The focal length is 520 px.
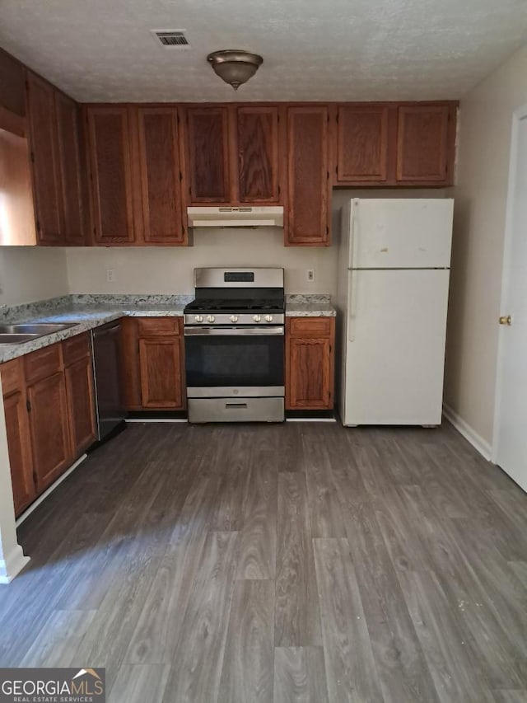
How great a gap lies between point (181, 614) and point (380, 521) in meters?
1.10

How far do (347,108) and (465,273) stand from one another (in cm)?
150

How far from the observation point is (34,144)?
3.19 m

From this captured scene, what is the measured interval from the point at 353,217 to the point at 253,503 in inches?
79.3

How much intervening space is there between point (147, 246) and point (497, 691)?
356 cm

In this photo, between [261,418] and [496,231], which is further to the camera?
[261,418]

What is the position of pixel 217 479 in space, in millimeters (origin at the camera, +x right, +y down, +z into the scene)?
(-272, 759, 3066)

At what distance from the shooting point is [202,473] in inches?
124

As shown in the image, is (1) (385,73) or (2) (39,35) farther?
(1) (385,73)

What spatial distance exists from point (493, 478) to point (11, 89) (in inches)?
138

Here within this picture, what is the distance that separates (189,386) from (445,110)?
9.20 ft

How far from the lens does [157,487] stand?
2.97 meters

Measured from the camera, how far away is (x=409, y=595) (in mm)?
2004

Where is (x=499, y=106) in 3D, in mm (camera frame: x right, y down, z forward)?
(1414, -1466, 3090)

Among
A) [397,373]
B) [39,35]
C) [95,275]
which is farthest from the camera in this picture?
[95,275]

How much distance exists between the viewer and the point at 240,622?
1.87 meters

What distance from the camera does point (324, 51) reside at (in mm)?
2828

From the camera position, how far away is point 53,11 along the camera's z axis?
7.66ft

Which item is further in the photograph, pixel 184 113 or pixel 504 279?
pixel 184 113

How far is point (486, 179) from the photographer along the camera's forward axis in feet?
10.8

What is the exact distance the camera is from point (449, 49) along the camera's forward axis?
2812 millimetres

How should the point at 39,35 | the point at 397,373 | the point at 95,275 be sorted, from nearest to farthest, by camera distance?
the point at 39,35
the point at 397,373
the point at 95,275

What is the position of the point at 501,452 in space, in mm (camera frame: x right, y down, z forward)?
(1431, 603, 3094)
